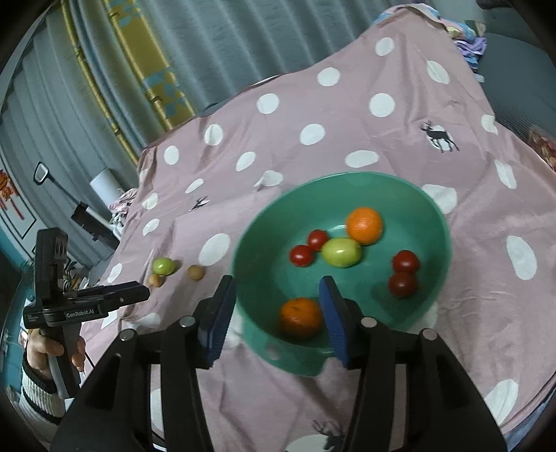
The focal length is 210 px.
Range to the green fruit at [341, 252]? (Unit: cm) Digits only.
22.2
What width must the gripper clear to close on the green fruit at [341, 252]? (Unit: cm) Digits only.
4.7
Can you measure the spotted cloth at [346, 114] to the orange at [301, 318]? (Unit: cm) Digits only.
49.7
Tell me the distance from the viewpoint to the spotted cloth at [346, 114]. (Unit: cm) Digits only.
47.2
